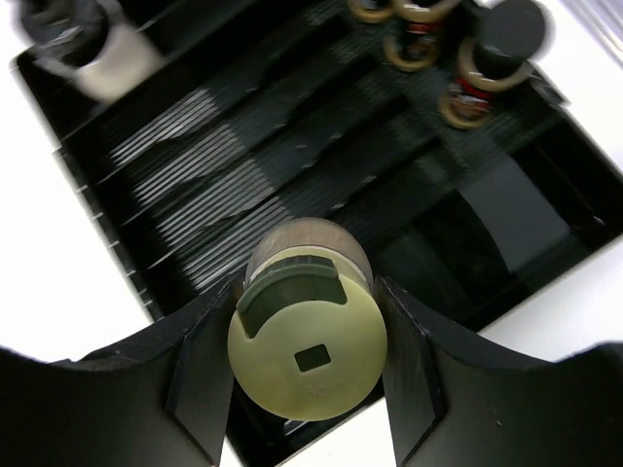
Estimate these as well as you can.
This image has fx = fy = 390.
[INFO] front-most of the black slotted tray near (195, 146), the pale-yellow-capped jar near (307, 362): the pale-yellow-capped jar
